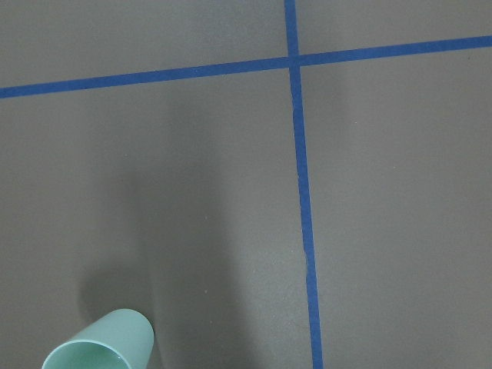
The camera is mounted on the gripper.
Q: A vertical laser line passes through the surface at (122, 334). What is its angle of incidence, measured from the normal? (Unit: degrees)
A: 81
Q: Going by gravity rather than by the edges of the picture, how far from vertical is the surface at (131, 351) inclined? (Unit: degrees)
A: 9
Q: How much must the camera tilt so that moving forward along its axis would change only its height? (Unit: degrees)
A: 5
